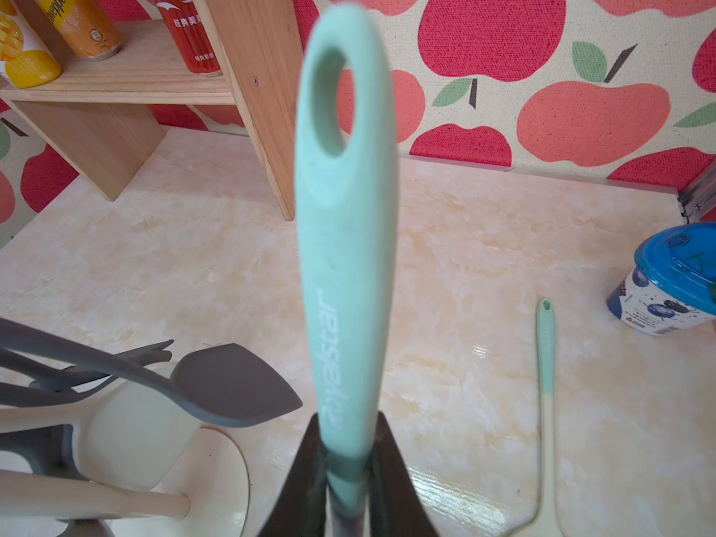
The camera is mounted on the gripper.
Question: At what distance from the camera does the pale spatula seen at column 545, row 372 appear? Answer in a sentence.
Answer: The camera is separated from the pale spatula seen at column 545, row 372 by 35.8 cm.

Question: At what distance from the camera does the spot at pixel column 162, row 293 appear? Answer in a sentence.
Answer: The camera is separated from the spot at pixel column 162, row 293 by 46.0 cm.

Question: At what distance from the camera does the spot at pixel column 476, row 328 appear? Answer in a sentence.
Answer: The camera is separated from the spot at pixel column 476, row 328 by 39.8 cm.

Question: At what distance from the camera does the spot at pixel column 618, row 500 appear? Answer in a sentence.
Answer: The camera is separated from the spot at pixel column 618, row 500 by 30.6 cm.

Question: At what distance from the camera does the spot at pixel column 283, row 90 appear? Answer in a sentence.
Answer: The camera is separated from the spot at pixel column 283, row 90 by 42.9 cm.

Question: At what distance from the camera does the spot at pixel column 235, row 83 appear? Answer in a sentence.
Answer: The camera is separated from the spot at pixel column 235, row 83 by 32.3 cm.

